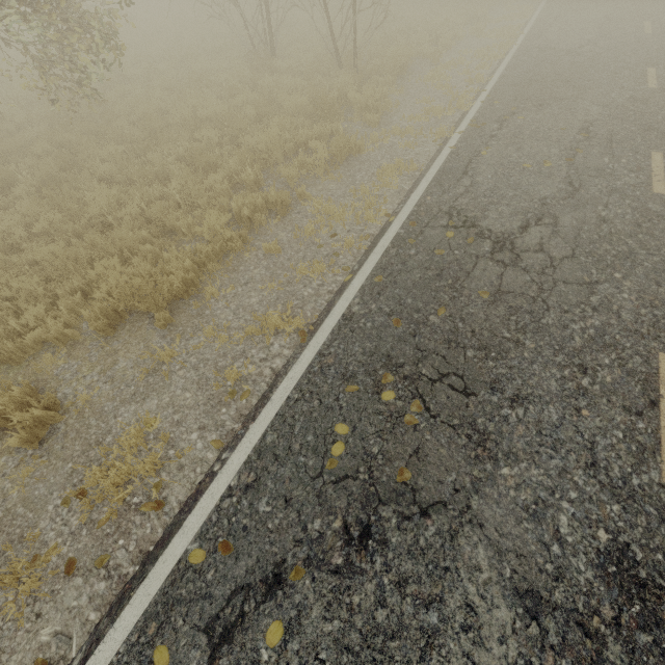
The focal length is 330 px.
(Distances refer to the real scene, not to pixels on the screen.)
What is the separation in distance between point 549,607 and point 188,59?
58.0ft

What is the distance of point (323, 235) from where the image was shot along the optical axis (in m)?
5.83

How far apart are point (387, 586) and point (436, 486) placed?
0.89 metres

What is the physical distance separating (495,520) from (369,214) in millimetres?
4806

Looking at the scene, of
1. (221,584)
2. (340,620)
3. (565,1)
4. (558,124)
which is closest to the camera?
(340,620)

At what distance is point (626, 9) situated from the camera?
40.7 feet

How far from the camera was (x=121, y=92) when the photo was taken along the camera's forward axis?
1064 cm

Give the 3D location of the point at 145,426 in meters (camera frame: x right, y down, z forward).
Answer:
(-2.16, 1.09, 3.85)

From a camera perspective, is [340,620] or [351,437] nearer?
[340,620]

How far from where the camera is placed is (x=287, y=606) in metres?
2.61

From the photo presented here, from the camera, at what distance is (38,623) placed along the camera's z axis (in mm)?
2818

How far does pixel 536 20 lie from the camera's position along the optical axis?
12.8 meters

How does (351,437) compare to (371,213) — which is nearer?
(351,437)

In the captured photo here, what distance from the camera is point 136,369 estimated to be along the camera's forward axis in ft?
14.3

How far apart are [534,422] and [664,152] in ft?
21.6

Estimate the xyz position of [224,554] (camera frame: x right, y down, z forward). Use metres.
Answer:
(-0.93, 1.91, 2.87)

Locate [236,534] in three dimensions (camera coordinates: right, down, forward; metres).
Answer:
(-0.86, 1.80, 2.97)

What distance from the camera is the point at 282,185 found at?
6.98 m

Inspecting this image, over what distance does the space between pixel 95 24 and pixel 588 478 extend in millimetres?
12496

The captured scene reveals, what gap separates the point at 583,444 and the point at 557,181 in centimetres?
488

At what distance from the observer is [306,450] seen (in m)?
3.37

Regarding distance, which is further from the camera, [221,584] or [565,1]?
[565,1]

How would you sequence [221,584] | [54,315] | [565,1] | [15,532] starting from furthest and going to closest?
[565,1], [54,315], [15,532], [221,584]
